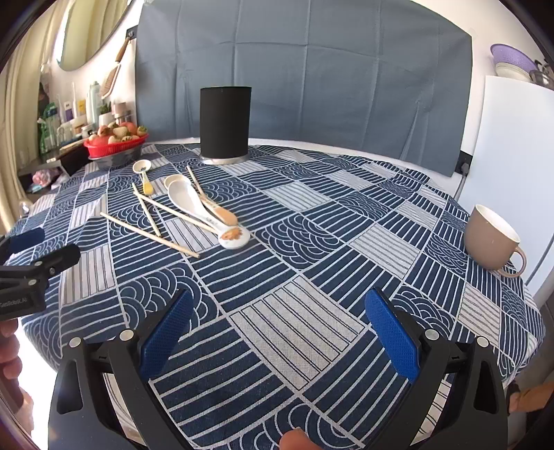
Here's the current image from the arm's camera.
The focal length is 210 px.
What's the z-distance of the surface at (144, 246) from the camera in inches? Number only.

7.6

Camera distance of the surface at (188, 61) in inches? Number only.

18.1

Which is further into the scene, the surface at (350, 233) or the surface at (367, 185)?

surface at (367, 185)

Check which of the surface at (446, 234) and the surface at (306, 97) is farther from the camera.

surface at (306, 97)

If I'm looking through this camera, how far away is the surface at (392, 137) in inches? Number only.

21.6

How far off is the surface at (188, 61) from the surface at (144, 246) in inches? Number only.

24.2

